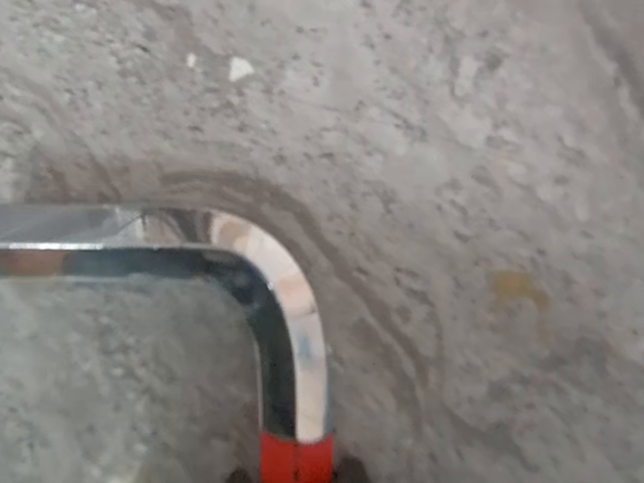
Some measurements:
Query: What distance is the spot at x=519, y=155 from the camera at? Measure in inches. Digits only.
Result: 3.9
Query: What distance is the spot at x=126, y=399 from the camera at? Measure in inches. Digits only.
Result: 4.1
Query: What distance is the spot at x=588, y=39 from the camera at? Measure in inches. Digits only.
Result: 3.8
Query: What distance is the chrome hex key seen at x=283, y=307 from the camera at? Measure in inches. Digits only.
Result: 3.8
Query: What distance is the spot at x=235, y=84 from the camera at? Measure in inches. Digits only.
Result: 3.9
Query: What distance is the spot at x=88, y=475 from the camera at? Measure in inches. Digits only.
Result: 4.2
